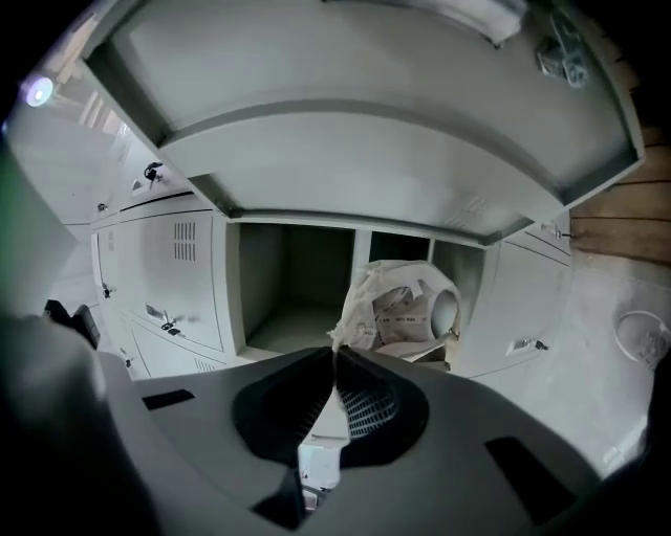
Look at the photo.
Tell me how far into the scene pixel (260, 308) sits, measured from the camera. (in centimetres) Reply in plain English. Pixel (260, 308) is at a depth of 37 centimeters.
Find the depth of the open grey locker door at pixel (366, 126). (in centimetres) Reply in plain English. Measured from the camera, the open grey locker door at pixel (366, 126) is 8 centimeters away.
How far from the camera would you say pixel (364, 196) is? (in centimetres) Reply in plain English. The distance between the lens and pixel (364, 196) is 16 centimeters.
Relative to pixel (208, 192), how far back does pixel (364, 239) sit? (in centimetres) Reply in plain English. The camera's distance to pixel (364, 239) is greater than its distance to pixel (208, 192) by 12 centimeters.
